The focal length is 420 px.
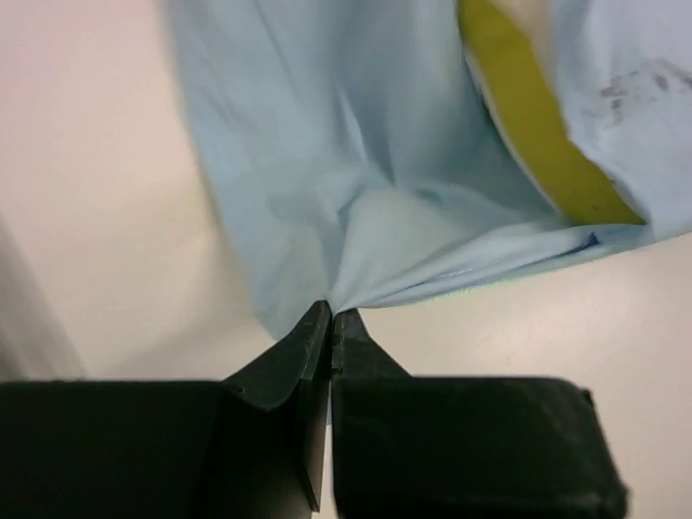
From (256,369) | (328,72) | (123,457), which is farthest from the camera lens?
(328,72)

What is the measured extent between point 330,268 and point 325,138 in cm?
8.5

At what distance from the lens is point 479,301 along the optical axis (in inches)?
12.43

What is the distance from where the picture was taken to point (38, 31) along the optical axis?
11.09 inches

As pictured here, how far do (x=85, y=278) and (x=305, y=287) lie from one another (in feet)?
0.51

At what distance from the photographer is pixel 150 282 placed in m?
0.29

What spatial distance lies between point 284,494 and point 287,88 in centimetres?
25.8

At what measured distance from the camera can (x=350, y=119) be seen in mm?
270

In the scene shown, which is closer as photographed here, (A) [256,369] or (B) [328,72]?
(A) [256,369]

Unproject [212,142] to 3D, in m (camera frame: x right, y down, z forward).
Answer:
(-0.092, -0.083, 0.283)

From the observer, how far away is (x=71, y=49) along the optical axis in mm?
283

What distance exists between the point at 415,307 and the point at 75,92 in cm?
28.0

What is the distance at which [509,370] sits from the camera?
322 mm

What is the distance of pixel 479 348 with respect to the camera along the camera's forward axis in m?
0.32

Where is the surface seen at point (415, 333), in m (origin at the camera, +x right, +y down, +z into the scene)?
(0.049, 0.050, 0.313)

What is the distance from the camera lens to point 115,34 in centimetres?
28.5

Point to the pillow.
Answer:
(536, 130)

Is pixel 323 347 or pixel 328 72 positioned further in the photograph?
pixel 328 72
